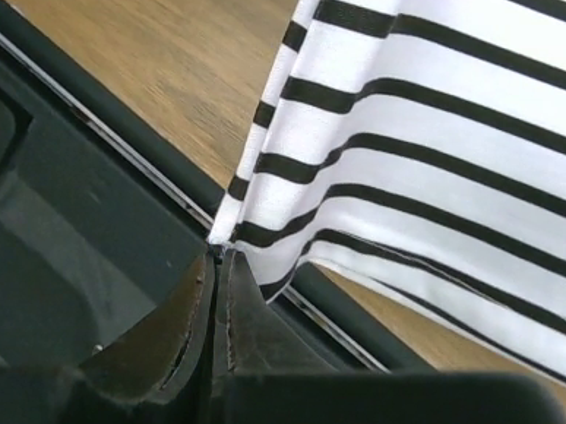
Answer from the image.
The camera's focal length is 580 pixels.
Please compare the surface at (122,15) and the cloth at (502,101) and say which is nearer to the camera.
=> The cloth at (502,101).
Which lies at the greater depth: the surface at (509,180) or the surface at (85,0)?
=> The surface at (85,0).
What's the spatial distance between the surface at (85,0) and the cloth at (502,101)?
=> 16.2 centimetres.
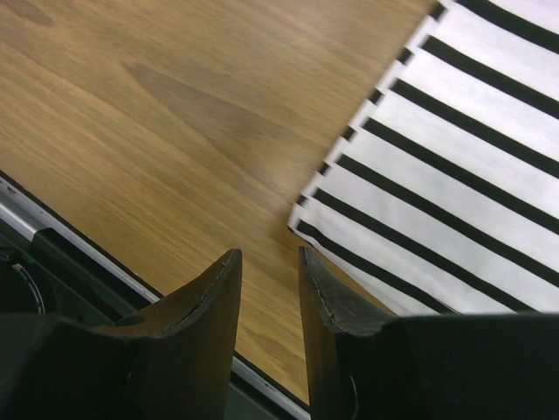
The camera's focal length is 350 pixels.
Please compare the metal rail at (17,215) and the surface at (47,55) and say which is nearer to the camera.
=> The surface at (47,55).
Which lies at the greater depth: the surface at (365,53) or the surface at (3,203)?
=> The surface at (3,203).
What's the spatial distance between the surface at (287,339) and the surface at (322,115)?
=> 12.1 centimetres.
